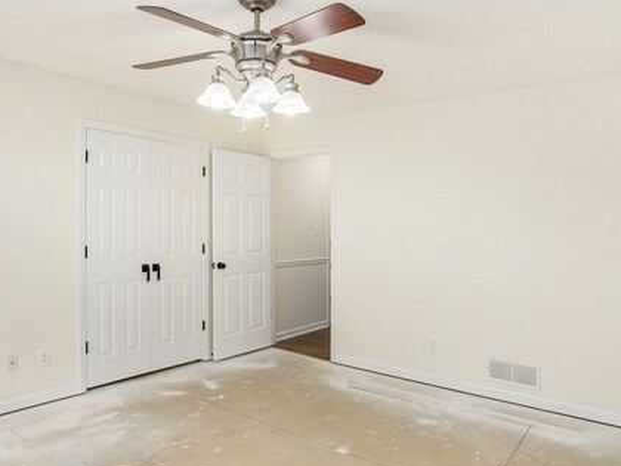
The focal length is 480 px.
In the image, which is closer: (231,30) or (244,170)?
(231,30)

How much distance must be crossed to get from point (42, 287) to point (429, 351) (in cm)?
312

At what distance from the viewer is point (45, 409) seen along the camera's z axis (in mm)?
3398

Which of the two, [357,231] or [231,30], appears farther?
[357,231]

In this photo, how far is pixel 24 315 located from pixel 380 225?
2.97 metres

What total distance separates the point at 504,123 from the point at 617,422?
224 cm

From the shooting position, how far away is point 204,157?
4.56 metres

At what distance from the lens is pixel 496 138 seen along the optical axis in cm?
383

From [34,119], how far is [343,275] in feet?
9.68

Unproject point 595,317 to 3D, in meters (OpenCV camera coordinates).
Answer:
(1.99, 0.58, 3.48)

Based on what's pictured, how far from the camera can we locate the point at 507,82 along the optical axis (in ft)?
11.7

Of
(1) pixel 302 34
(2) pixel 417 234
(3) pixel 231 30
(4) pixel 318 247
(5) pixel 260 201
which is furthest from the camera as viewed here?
(4) pixel 318 247

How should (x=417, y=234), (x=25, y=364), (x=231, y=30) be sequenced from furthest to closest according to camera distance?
(x=417, y=234)
(x=25, y=364)
(x=231, y=30)

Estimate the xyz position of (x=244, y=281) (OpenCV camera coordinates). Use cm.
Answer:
(-68, 49, 495)

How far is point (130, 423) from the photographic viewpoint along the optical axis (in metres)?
3.19

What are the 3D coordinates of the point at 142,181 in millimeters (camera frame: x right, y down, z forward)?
(-1442, -447, 4056)

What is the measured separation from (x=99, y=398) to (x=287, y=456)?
165 cm

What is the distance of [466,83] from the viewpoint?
3.63m

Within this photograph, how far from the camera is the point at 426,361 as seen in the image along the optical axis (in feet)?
13.8

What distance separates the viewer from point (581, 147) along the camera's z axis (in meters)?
3.46

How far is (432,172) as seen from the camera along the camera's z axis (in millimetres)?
4158

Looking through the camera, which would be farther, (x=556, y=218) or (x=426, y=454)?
(x=556, y=218)

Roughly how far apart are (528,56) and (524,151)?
33.9 inches
